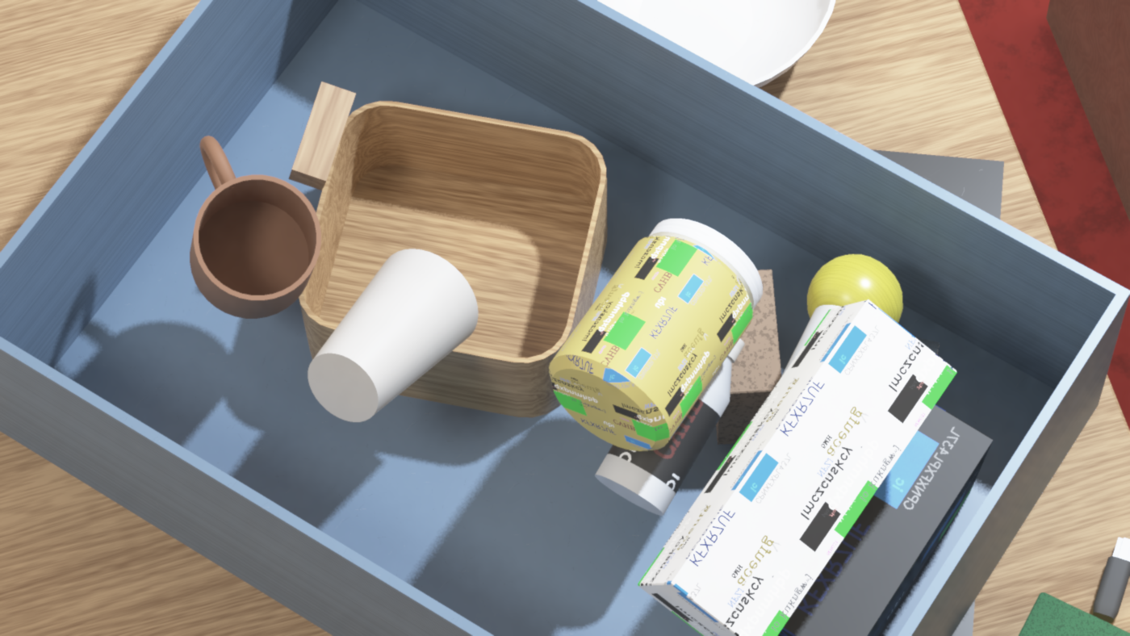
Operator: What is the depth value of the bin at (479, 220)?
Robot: Along the camera's viewing axis, the bin at (479, 220) is 2.30 m out.
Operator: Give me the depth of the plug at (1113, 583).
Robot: Measured from the camera, the plug at (1113, 583) is 2.17 m away.
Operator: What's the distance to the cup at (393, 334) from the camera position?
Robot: The cup at (393, 334) is at a depth of 2.08 m.
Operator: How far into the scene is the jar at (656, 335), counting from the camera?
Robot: From the lens, the jar at (656, 335) is about 2.04 m away.
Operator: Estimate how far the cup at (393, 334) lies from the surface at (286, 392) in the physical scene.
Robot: The cup at (393, 334) lies at a distance from the surface at (286, 392) of about 0.19 m.
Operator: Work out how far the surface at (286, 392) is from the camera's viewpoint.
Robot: From the viewpoint of this photo, the surface at (286, 392) is 2.25 m away.
